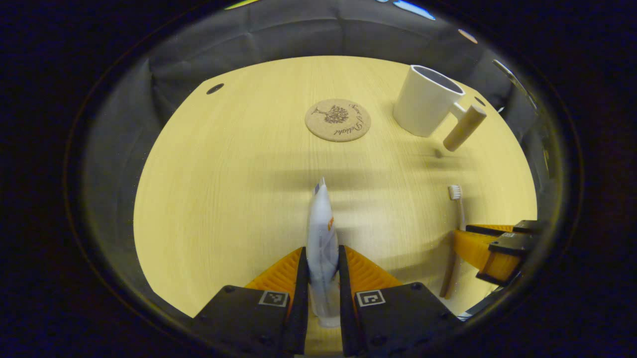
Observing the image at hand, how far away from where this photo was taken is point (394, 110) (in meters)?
0.208

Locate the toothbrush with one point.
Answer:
(455,193)

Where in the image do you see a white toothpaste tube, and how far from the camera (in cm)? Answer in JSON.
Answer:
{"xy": [321, 233], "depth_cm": 12.3}

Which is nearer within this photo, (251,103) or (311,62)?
(251,103)

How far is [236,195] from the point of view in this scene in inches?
6.76

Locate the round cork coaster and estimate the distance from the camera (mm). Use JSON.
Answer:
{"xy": [338, 120], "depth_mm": 209}

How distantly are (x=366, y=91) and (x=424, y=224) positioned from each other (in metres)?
0.272

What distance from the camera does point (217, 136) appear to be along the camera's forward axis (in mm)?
214

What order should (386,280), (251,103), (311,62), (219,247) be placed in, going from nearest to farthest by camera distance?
(386,280), (219,247), (251,103), (311,62)

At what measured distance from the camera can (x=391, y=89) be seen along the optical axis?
0.829ft

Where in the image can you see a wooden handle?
(464, 128)

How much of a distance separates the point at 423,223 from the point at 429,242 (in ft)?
0.091

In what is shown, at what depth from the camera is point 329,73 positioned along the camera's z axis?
0.932 feet

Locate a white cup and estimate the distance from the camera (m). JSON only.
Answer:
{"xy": [425, 99], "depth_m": 0.136}

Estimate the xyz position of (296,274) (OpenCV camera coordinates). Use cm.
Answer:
(-1.6, 7.5, 9.3)

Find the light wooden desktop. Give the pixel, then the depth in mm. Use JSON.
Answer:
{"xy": [224, 199], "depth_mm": 170}

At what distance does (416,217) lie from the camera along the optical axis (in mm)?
152

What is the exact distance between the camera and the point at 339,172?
17.9 centimetres

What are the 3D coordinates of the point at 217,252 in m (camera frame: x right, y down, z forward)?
(-0.122, 0.097, 0.142)

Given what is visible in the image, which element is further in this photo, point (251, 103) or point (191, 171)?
point (251, 103)

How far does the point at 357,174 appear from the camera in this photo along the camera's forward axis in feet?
0.580

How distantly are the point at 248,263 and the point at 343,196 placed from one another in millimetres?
136

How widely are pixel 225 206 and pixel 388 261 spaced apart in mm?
199
